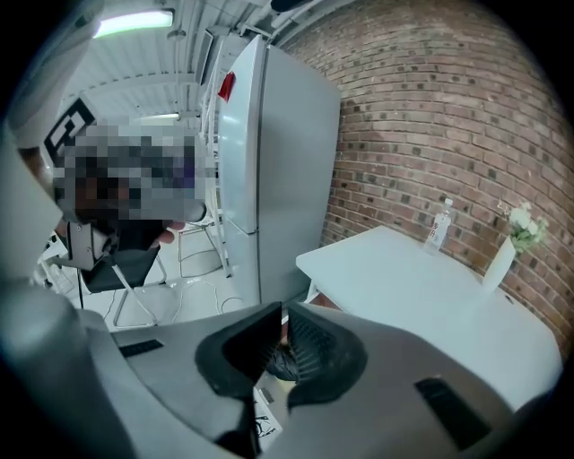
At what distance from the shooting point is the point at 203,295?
953 millimetres

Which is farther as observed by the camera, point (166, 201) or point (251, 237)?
point (251, 237)

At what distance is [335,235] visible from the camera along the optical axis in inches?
35.07

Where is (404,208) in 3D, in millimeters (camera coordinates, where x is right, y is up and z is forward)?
(562, 118, 520)

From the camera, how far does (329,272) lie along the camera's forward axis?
295mm

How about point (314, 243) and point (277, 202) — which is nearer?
point (277, 202)

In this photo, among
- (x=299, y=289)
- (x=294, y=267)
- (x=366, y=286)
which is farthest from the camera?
(x=299, y=289)

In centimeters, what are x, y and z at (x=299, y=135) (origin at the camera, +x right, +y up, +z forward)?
(5.7, 42.2, 51.0)

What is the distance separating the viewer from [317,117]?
0.522 meters

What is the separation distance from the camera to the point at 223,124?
0.562m

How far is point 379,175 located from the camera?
1.905ft

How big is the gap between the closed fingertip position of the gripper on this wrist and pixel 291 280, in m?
0.848

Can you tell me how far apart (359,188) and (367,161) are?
0.506 ft

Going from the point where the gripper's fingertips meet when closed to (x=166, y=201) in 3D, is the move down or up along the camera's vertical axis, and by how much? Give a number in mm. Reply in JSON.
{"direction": "up", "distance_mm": 82}

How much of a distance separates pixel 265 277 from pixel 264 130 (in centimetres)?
69.0

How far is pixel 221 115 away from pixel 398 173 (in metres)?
0.999

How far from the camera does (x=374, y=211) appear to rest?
0.647m

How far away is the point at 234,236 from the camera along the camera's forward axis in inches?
28.51

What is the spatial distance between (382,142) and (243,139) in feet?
2.144

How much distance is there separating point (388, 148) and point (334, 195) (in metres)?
0.422

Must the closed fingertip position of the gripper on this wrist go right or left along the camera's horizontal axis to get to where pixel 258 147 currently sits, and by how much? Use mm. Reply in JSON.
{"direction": "left", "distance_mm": 91}

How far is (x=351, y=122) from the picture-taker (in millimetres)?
607

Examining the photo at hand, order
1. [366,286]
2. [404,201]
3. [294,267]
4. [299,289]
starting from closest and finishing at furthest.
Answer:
[366,286] → [404,201] → [294,267] → [299,289]

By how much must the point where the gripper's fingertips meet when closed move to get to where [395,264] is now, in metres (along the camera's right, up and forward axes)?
(0.335, -0.039, 0.228)

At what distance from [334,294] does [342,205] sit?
68.6cm

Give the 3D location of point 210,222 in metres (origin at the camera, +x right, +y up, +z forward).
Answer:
(-0.664, 0.091, 1.097)

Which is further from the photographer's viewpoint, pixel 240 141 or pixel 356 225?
pixel 356 225
